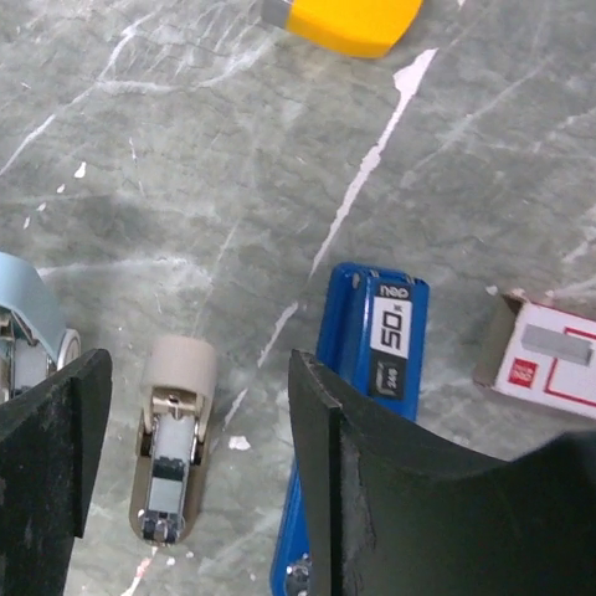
* **tool tip to the grey strip at column 544, row 342:** 14 cm
* **the orange-yellow block at column 358, row 27 lateral offset relative to the gripper:** 5 cm to the right
* **the orange-yellow block at column 358, row 27 forward separation from the gripper tips along the gripper's axis:** 11 cm
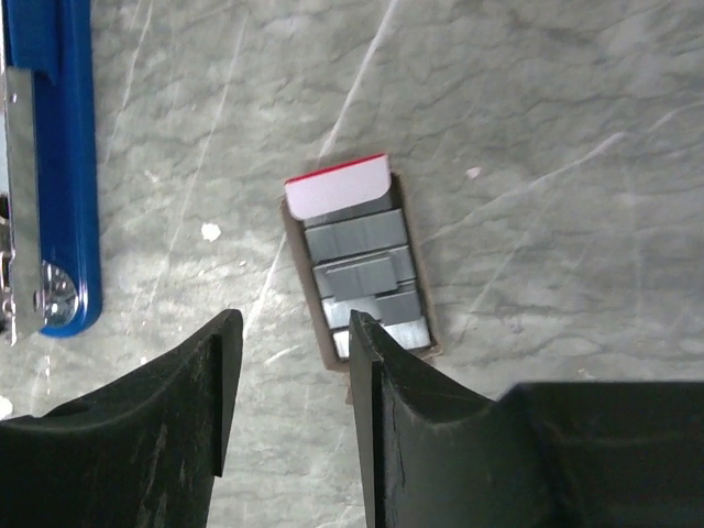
* **tool tip to the blue stapler at column 24, row 37:** 12 cm
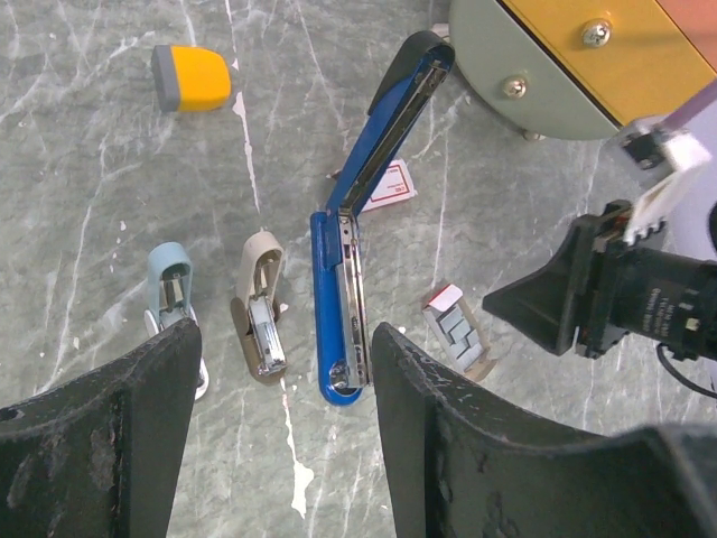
* **tool tip to the blue stapler at column 422, row 62:** 21 cm
